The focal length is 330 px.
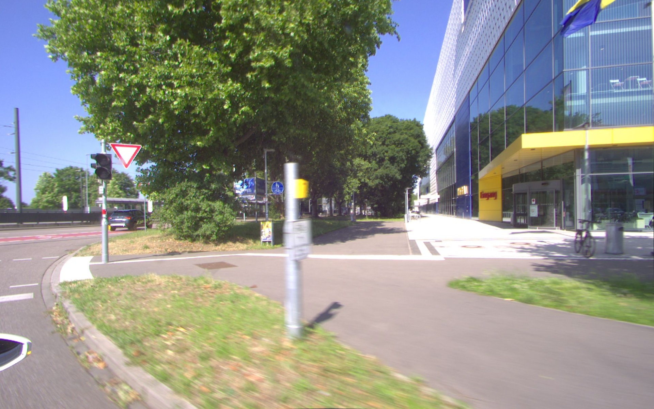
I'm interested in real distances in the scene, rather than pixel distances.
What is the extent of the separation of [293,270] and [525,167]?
24.1m

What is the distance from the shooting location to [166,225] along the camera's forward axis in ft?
52.1

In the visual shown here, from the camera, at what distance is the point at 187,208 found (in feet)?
51.3

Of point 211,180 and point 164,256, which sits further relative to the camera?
point 211,180

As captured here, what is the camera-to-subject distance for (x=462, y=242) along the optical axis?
1533 centimetres

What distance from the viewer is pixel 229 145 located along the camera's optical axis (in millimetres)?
14409

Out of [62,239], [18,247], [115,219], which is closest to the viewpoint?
[18,247]

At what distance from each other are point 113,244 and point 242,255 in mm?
6084

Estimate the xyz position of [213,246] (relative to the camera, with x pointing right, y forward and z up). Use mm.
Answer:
(-4908, 14450, -1474)

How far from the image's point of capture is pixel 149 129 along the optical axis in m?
13.2

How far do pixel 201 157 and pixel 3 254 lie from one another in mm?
7626

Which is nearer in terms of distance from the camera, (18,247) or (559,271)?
(559,271)

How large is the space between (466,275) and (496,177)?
93.3 ft

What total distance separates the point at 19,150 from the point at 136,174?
18.0 m

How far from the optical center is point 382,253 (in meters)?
12.2

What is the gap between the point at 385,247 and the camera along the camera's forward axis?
14.1 meters

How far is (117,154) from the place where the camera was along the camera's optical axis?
34.1ft

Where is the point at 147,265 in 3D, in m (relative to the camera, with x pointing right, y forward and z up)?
(-4.90, 9.11, -1.44)

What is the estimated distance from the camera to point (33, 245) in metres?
13.9

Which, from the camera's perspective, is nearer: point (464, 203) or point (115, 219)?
point (115, 219)

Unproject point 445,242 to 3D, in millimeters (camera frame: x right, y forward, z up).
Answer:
(5567, 15742, -1430)

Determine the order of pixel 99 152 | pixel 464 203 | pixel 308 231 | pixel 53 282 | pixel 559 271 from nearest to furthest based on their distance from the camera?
pixel 308 231 → pixel 53 282 → pixel 559 271 → pixel 99 152 → pixel 464 203

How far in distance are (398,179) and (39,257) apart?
5200cm
